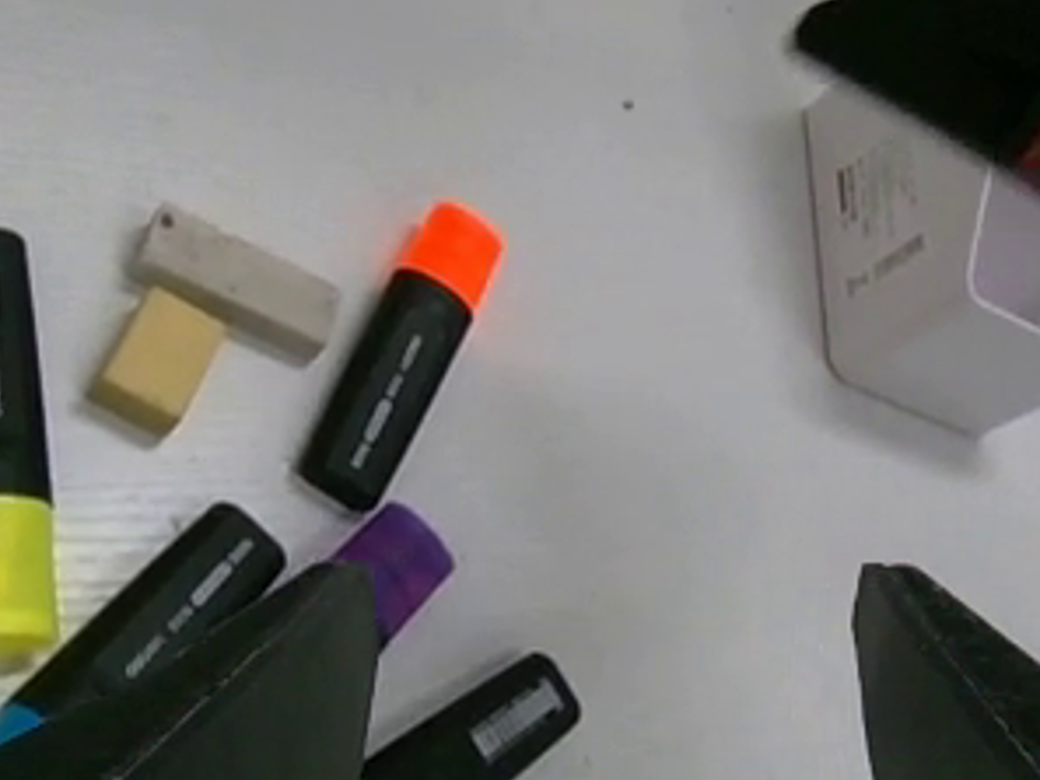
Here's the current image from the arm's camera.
Q: Quick check: one of the erasers wider than 1 cm?
A: Yes
